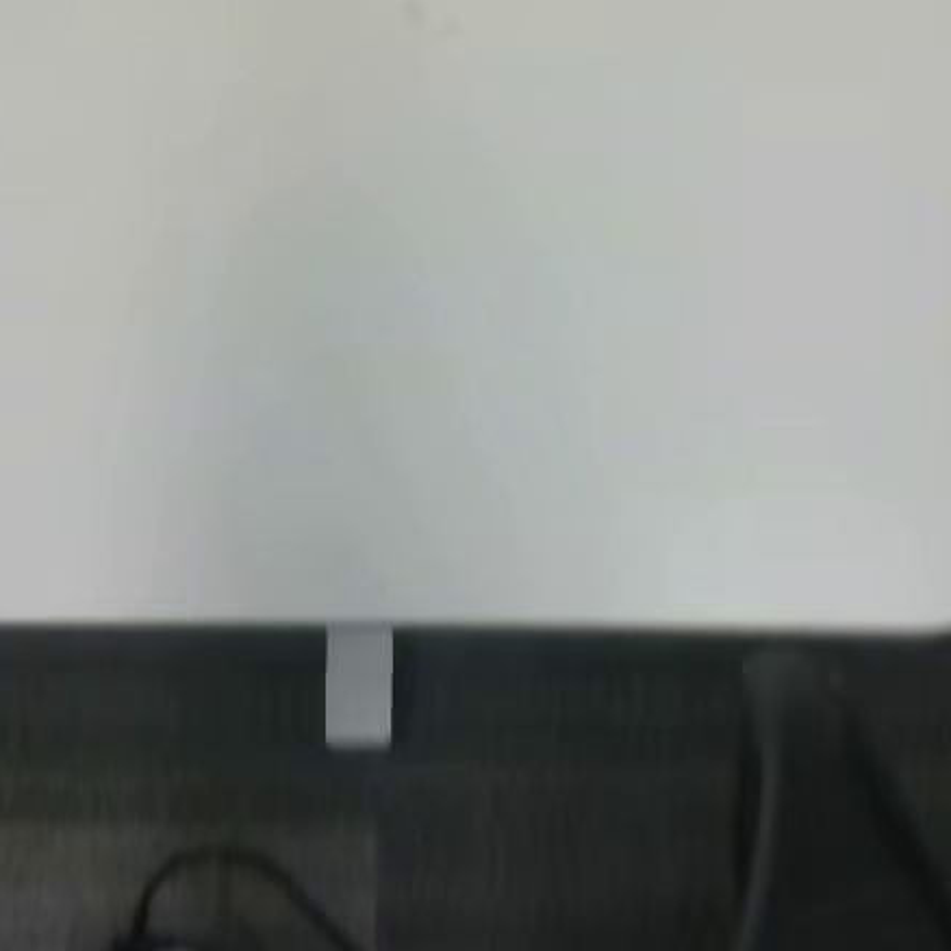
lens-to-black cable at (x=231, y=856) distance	1.26 m
